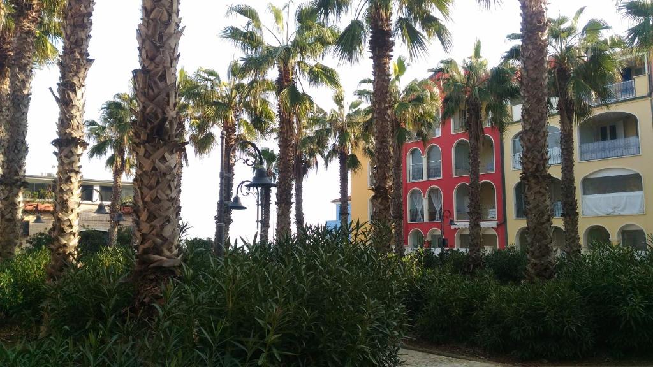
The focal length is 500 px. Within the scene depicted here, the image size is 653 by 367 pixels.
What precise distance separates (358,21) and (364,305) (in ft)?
35.2

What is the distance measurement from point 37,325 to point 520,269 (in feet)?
47.7

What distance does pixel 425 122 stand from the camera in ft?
73.6

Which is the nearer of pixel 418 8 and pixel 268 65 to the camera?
pixel 418 8

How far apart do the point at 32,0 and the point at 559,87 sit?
16.1 meters

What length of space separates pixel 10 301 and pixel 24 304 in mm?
212

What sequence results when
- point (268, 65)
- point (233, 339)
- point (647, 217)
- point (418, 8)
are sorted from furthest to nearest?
point (647, 217)
point (268, 65)
point (418, 8)
point (233, 339)

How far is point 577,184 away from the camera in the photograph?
91.7 feet

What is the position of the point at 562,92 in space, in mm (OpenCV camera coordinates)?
(8127, -3126, 17281)

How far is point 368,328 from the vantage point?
4.42 metres

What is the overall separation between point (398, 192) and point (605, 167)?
13.6m

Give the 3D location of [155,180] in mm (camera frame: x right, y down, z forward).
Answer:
(-1702, -29, 5012)

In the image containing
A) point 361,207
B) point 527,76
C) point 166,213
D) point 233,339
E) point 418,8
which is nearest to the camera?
point 233,339

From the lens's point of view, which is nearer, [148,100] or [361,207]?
[148,100]

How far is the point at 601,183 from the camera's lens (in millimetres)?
27641

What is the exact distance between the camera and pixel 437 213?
3575cm

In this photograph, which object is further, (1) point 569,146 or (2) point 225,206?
(1) point 569,146

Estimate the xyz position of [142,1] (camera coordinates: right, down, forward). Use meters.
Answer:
(-1.98, -1.96, 5.41)

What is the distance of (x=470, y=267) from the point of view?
1816cm

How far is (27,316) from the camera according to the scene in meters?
7.12

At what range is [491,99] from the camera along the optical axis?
19.2 metres

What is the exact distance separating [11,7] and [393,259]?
556 inches

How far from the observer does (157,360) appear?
131 inches
